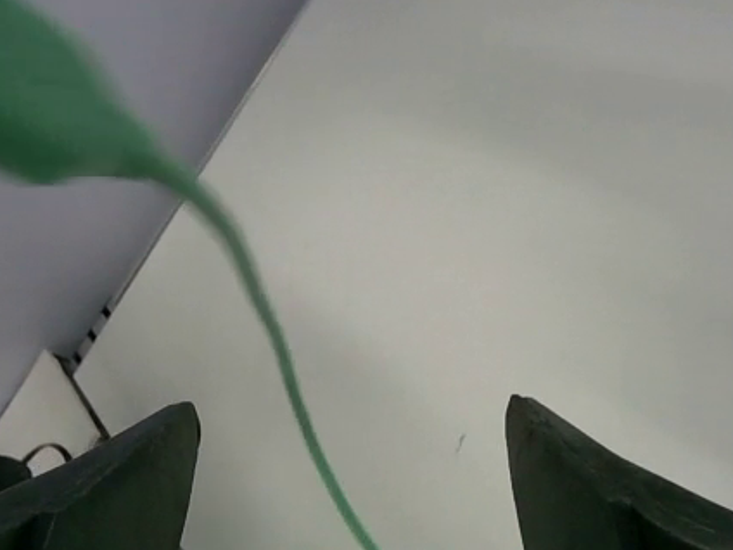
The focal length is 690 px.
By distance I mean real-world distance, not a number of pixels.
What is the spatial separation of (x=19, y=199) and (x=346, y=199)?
35.7cm

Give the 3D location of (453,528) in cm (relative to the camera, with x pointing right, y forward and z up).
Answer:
(4.8, 36.4, -13.8)

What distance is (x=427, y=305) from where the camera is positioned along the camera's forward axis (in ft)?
1.457

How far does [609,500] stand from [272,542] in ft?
1.297

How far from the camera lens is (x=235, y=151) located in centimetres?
68.1

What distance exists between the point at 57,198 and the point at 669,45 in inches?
22.70

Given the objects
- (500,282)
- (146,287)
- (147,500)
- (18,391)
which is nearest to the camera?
(147,500)

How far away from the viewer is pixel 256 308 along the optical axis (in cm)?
55.4

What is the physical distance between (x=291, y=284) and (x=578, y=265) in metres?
0.235

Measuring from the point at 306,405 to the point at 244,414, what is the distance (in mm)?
63

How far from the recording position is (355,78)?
60.5 cm

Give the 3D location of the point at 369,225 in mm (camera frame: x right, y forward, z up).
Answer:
(2, 513, 36)

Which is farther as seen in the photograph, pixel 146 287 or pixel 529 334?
pixel 146 287

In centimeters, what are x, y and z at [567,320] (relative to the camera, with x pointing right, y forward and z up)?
(11.2, 37.7, -2.6)

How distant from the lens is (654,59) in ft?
1.367

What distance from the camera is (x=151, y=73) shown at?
71.0 cm

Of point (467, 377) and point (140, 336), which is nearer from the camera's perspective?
point (467, 377)

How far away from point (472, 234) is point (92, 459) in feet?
1.192

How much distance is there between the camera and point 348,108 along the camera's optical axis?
1.947ft

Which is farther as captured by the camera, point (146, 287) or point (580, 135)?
point (146, 287)

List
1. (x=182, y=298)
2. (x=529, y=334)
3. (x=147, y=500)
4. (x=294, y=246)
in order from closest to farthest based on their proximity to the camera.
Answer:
(x=147, y=500) < (x=529, y=334) < (x=294, y=246) < (x=182, y=298)

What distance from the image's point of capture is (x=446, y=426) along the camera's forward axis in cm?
39.5

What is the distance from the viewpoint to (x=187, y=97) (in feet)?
2.425
